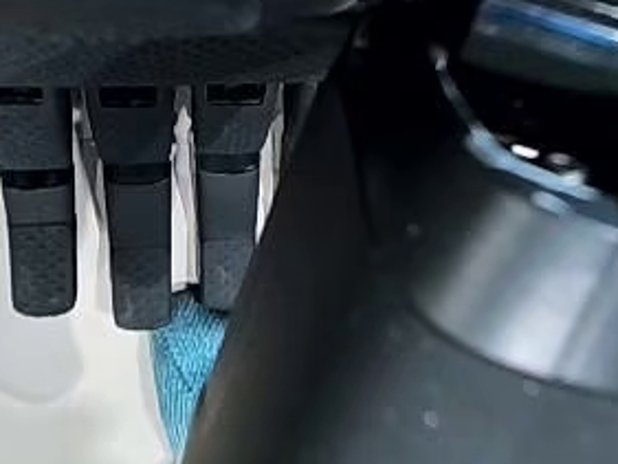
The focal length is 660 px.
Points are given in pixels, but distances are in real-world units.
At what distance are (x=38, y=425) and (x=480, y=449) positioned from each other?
17.0cm

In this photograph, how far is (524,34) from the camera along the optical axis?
0.169ft

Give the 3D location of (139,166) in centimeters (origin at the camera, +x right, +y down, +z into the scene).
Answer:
(-3.4, -1.3, 12.9)

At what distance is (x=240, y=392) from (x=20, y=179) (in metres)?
0.079

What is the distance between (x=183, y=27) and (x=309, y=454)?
39mm

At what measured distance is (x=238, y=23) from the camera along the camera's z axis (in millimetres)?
61

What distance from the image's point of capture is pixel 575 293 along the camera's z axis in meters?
0.046

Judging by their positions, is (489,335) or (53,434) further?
(53,434)

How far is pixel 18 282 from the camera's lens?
0.134m

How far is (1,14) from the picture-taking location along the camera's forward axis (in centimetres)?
5.6

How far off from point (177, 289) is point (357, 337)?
4.47 inches

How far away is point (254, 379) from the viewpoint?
0.213 feet

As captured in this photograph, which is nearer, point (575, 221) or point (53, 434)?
point (575, 221)

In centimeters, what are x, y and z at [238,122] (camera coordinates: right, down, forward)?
(-1.4, -2.2, 13.1)

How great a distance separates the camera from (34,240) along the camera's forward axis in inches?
5.13

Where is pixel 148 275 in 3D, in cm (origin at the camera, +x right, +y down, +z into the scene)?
(-3.6, 1.0, 14.7)

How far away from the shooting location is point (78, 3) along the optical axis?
2.16 inches

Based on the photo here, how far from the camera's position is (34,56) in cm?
7.2

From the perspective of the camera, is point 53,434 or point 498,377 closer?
point 498,377
